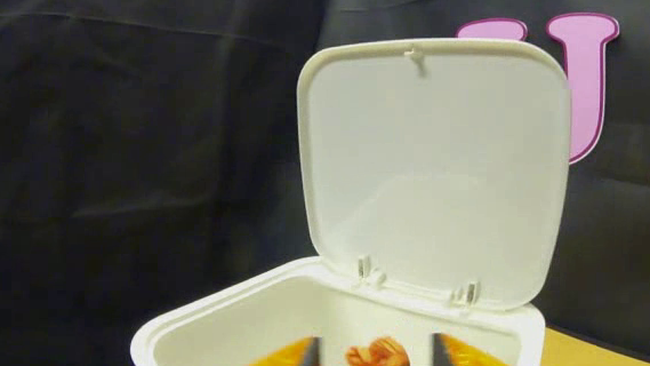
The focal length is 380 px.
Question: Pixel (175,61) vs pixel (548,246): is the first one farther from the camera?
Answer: Yep

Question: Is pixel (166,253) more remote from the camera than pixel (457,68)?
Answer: Yep

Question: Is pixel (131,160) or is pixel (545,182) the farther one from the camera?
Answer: It's pixel (131,160).

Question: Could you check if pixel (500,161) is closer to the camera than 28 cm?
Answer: Yep

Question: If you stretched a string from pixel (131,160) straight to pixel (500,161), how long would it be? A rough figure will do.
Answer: Estimated: 94 cm.

